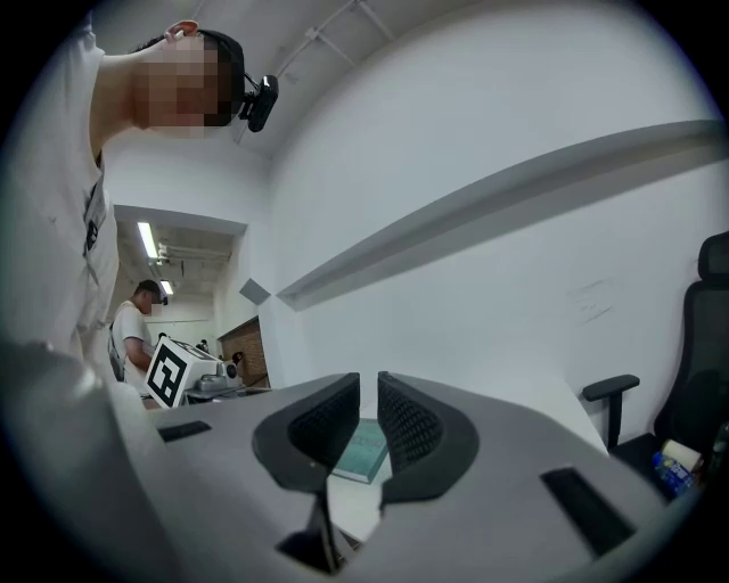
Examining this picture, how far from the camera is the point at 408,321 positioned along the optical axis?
701mm

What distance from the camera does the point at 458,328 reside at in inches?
22.84

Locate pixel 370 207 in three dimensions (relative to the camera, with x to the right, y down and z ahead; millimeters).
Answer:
(18, -323, 639)

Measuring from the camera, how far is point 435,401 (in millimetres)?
69

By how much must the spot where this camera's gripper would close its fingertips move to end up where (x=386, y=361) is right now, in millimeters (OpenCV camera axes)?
(102, 280, 653)

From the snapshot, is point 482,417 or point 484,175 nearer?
point 482,417

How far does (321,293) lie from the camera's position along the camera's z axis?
103.5 centimetres

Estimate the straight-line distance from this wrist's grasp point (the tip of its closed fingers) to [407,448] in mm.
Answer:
55

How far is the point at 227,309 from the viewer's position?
8.243 feet

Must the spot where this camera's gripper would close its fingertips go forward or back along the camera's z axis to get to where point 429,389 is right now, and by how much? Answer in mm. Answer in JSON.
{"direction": "back", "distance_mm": 26}

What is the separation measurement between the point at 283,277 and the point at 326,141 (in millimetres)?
911

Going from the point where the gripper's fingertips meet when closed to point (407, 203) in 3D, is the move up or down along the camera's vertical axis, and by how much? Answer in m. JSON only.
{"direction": "up", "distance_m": 0.349}

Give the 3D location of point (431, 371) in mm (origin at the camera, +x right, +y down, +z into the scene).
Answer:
(263, 332, 634)

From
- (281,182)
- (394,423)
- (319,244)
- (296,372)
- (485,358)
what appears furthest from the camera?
(281,182)

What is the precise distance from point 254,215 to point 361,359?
1344mm

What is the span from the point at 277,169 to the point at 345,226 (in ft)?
4.044

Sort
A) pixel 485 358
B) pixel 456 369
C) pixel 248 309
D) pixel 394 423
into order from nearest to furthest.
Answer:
pixel 394 423
pixel 485 358
pixel 456 369
pixel 248 309

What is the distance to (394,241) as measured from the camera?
73.8 centimetres

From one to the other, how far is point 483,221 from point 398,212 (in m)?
0.311

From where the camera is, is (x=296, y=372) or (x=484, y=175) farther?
(x=296, y=372)

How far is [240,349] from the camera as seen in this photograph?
2.397 m

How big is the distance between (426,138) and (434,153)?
0.089m

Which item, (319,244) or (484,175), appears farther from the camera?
(319,244)

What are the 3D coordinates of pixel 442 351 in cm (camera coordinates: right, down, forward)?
(29.4, 23.8, 61.2)

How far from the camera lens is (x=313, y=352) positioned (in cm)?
108.9

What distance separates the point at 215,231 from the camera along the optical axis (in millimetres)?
1122

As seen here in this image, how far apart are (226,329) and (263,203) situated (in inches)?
104.35
